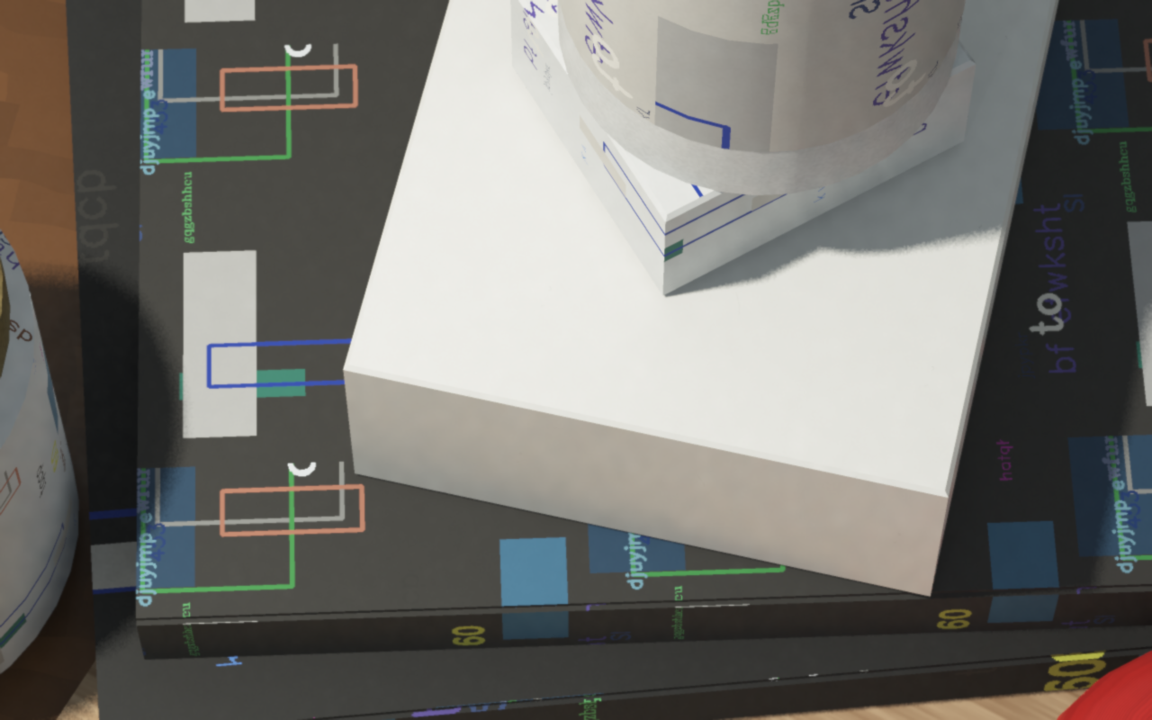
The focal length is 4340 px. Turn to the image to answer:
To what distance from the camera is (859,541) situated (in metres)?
0.76

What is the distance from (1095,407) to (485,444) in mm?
115

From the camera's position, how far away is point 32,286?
84.0 centimetres

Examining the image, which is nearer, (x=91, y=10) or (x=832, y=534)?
(x=832, y=534)

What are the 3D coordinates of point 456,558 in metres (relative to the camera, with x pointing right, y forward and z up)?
(-0.021, 0.777, -0.036)

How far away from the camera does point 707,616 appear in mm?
779

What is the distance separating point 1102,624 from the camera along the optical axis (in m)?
0.79

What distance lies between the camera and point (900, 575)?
768 mm

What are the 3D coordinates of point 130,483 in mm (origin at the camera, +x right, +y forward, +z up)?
(-82, 803, -23)

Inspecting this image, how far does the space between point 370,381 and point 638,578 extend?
6.5 cm

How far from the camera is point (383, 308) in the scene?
0.75 meters

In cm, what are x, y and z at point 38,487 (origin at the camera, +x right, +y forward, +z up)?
(-9.5, 76.6, -2.2)

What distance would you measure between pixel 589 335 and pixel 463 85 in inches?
2.15

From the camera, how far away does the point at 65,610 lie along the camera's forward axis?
0.81 m

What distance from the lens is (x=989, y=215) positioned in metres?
0.76

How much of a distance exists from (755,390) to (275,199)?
11.5cm

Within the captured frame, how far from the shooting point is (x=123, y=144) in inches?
32.85

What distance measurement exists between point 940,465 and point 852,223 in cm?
4.9

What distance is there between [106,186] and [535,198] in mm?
109
